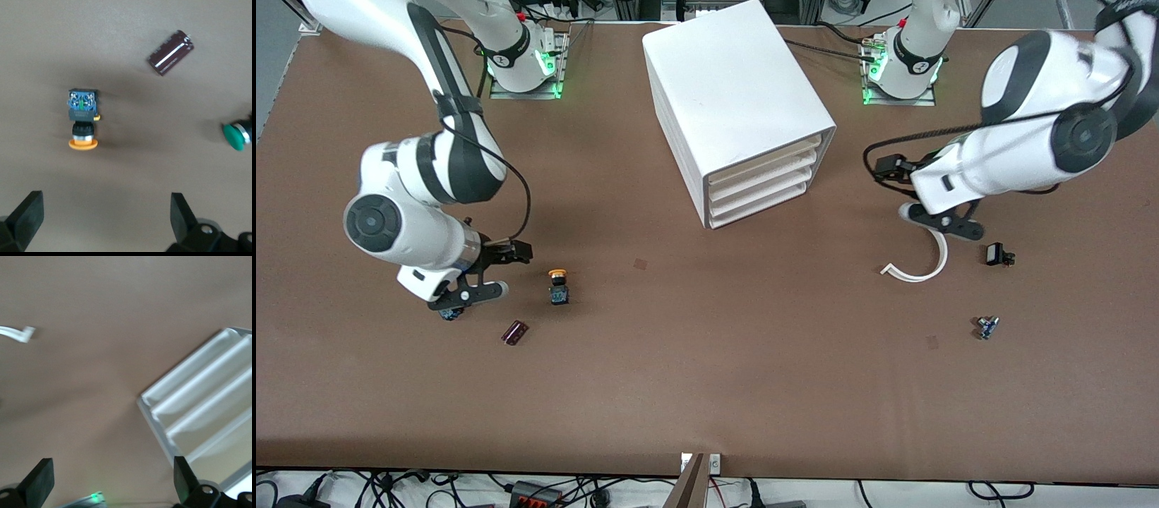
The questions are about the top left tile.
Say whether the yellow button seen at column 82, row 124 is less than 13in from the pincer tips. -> Yes.
